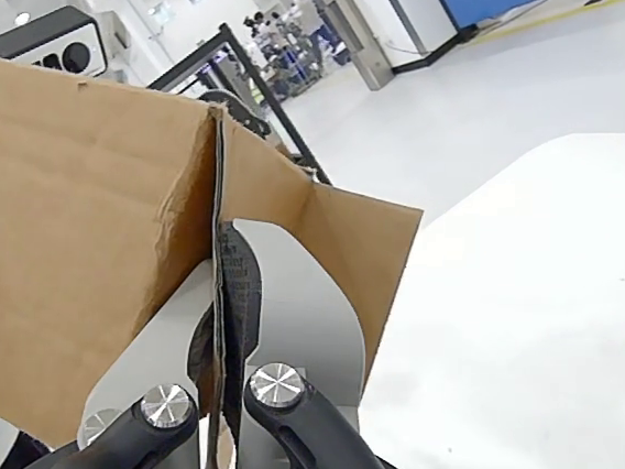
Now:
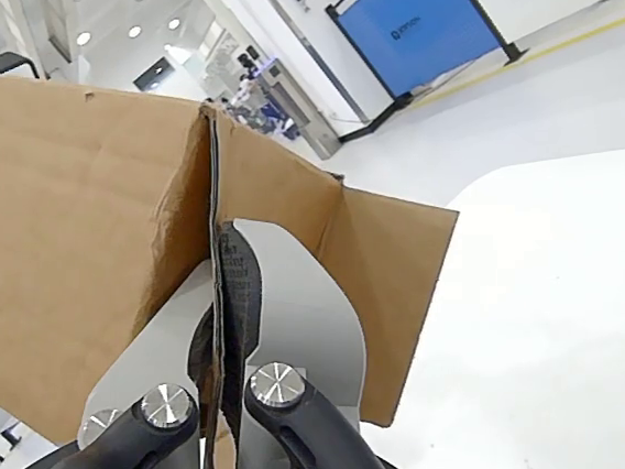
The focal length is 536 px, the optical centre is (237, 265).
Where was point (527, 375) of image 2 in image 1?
[571, 390]
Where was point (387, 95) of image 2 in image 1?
[451, 25]
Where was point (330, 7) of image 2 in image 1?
out of view
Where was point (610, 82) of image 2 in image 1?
out of view
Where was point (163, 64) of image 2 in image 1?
out of view
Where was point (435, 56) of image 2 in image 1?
out of view
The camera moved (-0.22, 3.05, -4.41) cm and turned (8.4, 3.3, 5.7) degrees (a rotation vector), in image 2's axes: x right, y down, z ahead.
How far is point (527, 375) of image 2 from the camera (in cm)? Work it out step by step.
In image 1: (571, 390)
Lens distortion: too large to triangulate
Estimated depth: about 39.8 cm
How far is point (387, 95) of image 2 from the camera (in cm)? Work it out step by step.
In image 1: (451, 25)
Lens distortion: too large to triangulate
Estimated depth: about 443.4 cm
